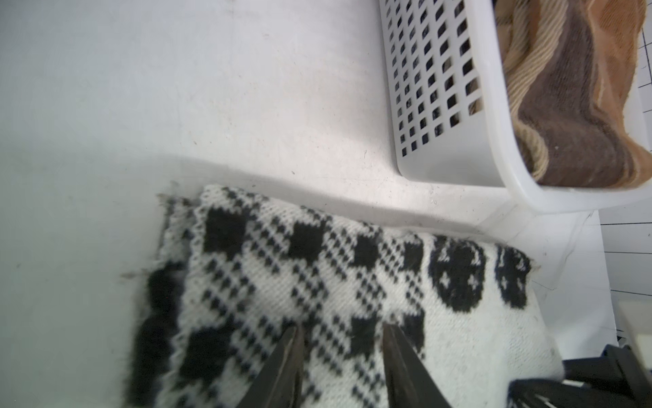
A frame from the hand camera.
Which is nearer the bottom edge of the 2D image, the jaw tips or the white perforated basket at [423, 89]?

the jaw tips

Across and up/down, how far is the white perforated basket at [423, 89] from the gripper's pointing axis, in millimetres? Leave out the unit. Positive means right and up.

[63, 82]

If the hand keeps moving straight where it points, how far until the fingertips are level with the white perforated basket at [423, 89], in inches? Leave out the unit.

4.3

